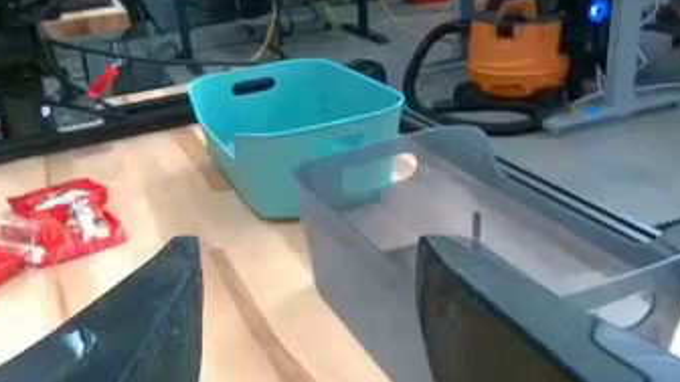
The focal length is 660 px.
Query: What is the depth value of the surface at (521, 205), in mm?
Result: 459
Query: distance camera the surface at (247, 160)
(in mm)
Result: 493
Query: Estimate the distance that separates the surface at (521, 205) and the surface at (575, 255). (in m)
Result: 0.046
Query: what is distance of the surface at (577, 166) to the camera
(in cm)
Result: 261.8
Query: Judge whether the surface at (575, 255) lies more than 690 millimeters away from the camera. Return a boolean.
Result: False
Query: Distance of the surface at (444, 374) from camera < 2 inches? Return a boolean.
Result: False
